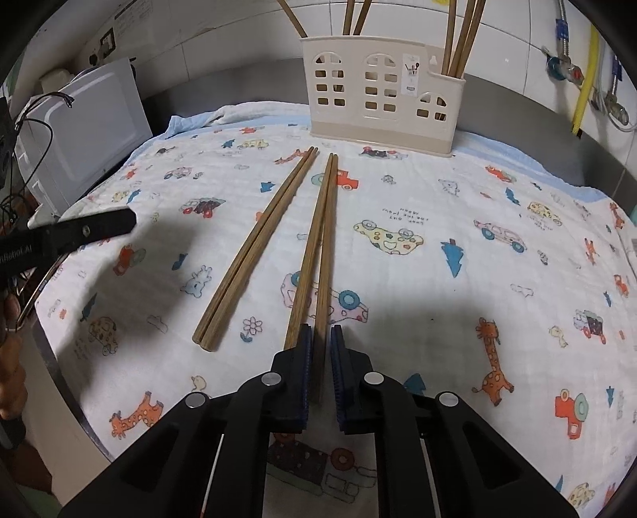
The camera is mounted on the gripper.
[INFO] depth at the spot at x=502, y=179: 9.0 in.
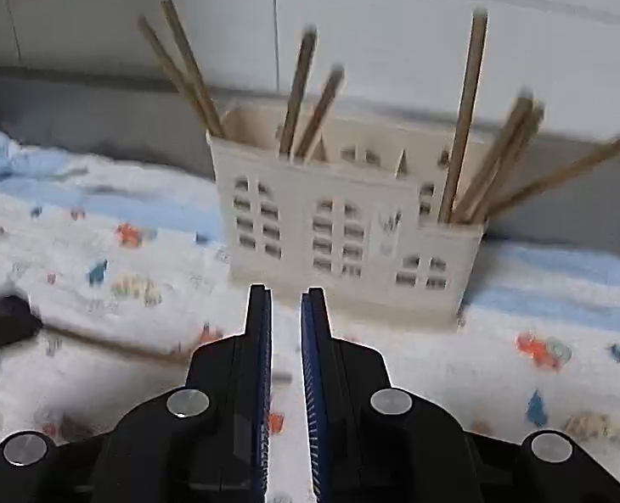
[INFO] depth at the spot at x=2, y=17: 19.4 in.
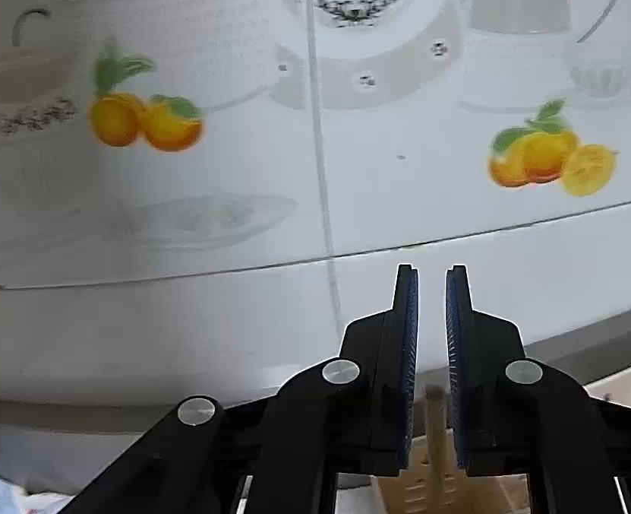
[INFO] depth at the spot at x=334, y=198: 10.5 in.
